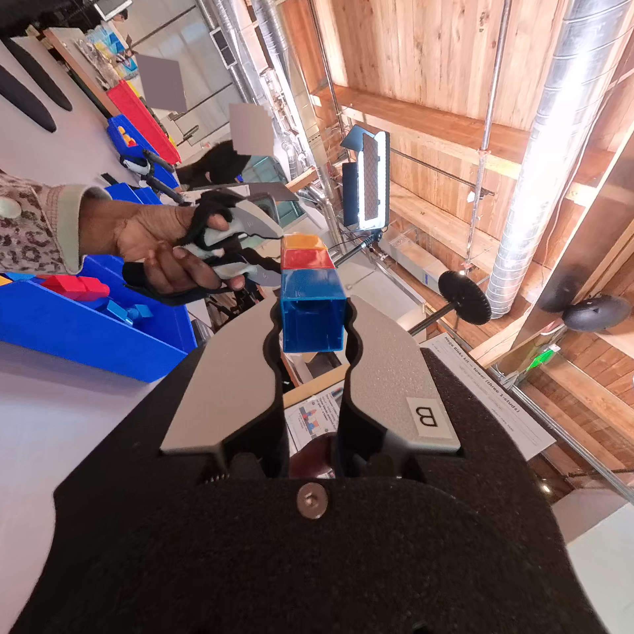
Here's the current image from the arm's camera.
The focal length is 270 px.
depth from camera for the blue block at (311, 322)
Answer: About 13.8 cm
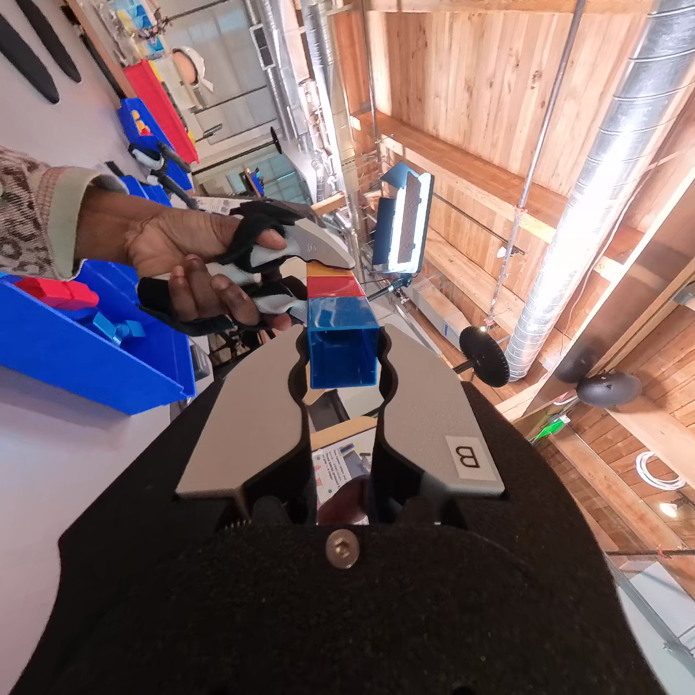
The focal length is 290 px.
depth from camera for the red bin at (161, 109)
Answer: About 138.9 cm
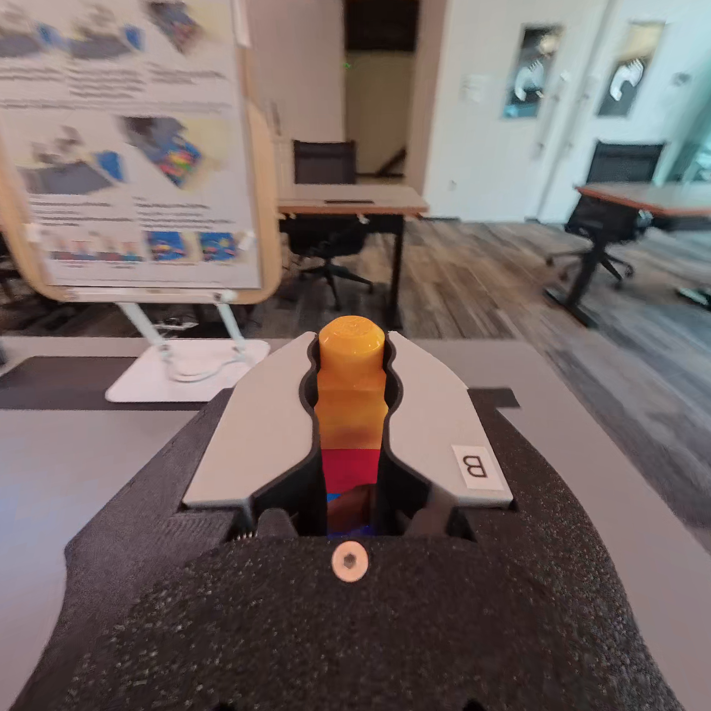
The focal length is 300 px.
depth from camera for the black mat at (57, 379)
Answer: About 49.7 cm
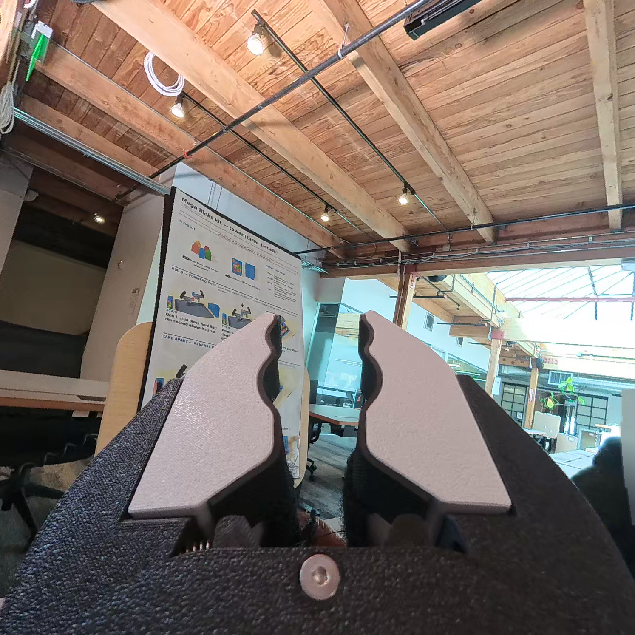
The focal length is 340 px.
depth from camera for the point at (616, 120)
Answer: About 247.0 cm
